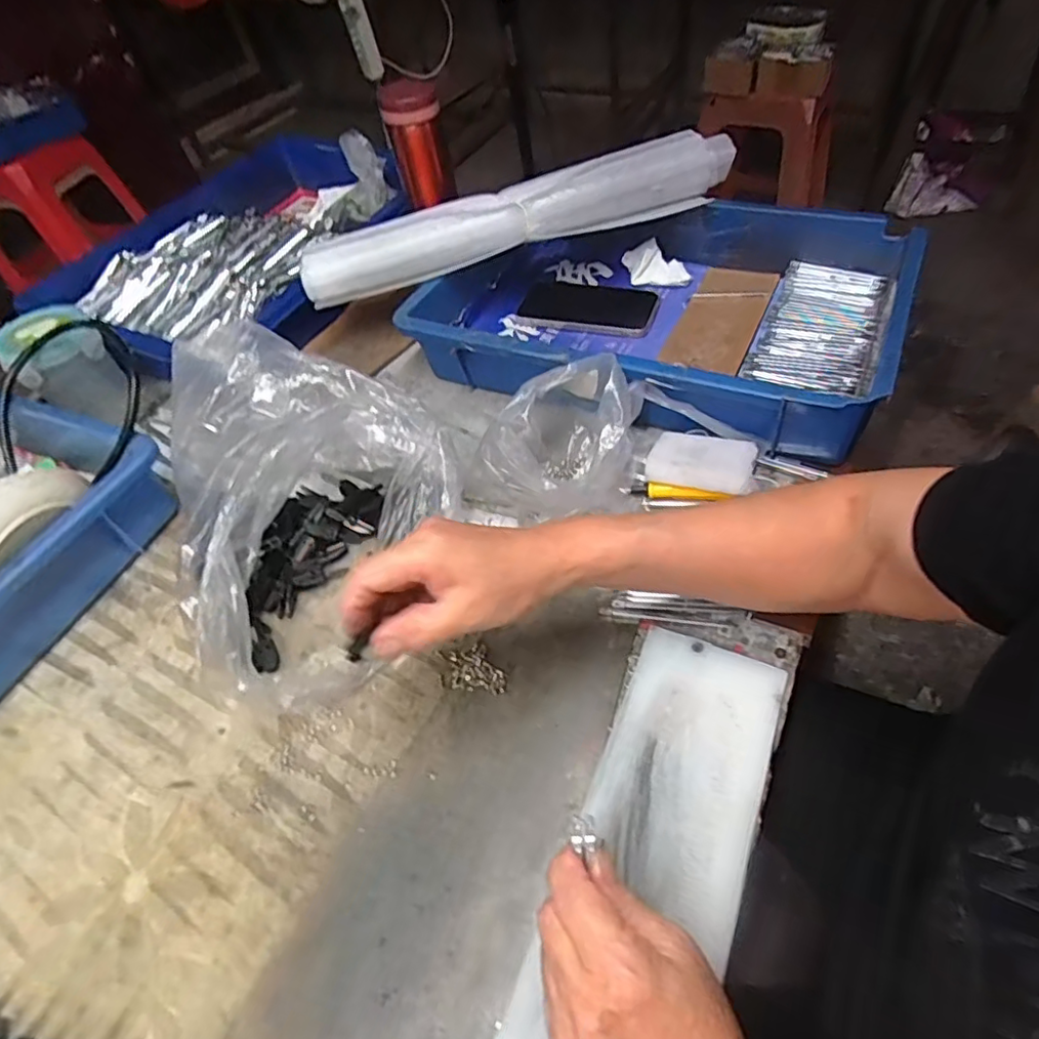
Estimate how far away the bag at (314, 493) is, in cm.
45.5
